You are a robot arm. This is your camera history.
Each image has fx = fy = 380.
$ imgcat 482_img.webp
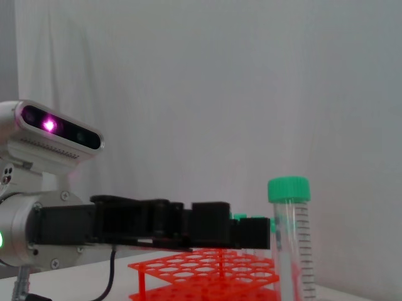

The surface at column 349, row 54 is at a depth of 560 mm.
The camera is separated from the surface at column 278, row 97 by 665 mm.
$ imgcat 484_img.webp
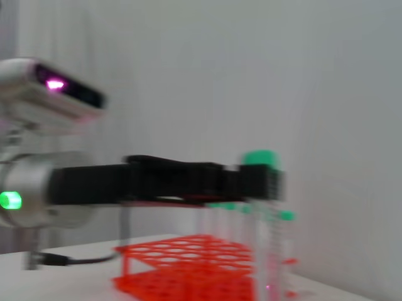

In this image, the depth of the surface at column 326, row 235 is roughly 569 mm.
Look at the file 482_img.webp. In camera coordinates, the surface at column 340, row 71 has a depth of 571 mm.
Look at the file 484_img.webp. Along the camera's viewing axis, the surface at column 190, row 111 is 816 mm out.
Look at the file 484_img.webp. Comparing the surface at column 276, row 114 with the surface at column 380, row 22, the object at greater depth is the surface at column 276, row 114.
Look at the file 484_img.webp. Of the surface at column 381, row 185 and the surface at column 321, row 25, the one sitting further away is the surface at column 321, row 25.
